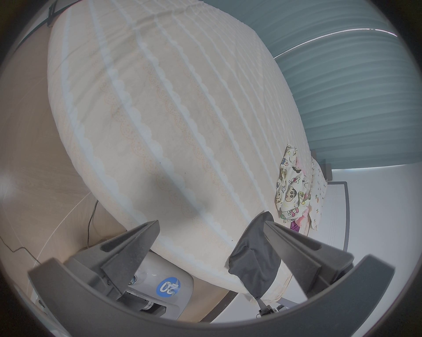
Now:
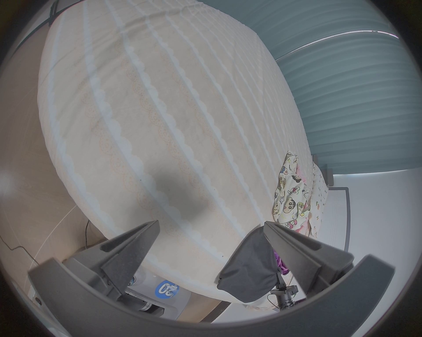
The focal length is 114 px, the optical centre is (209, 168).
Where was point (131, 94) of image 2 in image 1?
[149, 86]
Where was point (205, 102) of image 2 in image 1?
[213, 96]
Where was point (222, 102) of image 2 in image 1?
[227, 96]
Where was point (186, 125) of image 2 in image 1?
[198, 115]
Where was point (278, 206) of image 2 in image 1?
[280, 195]
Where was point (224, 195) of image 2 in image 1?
[232, 180]
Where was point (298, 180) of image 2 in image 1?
[298, 171]
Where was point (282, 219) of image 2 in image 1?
[284, 208]
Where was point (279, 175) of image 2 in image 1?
[280, 166]
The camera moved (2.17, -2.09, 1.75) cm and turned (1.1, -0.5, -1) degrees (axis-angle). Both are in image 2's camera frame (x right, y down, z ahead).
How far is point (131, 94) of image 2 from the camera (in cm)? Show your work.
Match in image 1: (149, 86)
Lens distortion: too large to triangulate
Estimated depth ≈ 12.8 cm
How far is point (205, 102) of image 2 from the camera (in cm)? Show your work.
Match in image 1: (213, 96)
Lens distortion: too large to triangulate
Estimated depth ≈ 20.6 cm
